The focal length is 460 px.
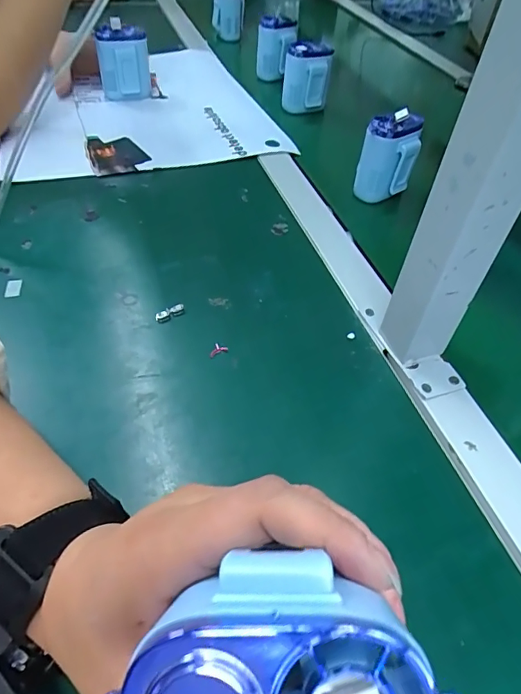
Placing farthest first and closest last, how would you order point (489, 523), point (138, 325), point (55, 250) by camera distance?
point (55, 250)
point (138, 325)
point (489, 523)

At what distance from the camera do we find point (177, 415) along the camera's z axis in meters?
0.320

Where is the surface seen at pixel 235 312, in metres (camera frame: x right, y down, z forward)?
(-0.021, -0.029, 0.389)

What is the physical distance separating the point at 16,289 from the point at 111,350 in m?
0.121

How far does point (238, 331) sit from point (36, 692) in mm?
252

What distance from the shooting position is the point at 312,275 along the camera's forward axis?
1.421 feet

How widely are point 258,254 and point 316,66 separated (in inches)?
13.90

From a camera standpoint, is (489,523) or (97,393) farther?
(97,393)

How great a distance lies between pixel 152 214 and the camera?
0.471 m

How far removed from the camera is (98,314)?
38.2 cm

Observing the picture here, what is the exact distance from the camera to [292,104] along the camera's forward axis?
679mm

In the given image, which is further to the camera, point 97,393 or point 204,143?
point 204,143

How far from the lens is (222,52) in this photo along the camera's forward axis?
3.030 ft

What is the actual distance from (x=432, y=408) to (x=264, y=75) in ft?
2.087

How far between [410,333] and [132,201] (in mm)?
325

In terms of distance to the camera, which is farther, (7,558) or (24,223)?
(24,223)

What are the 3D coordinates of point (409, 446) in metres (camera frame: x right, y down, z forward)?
(0.101, 0.068, 0.313)

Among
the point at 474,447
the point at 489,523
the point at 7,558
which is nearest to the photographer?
the point at 7,558

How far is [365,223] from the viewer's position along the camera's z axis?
0.532 metres

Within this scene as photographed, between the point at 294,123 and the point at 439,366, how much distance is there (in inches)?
20.15

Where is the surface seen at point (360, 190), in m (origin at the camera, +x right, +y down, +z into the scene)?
(0.112, -0.175, 0.516)

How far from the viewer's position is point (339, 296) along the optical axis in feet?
1.347

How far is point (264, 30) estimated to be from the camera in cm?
69.4
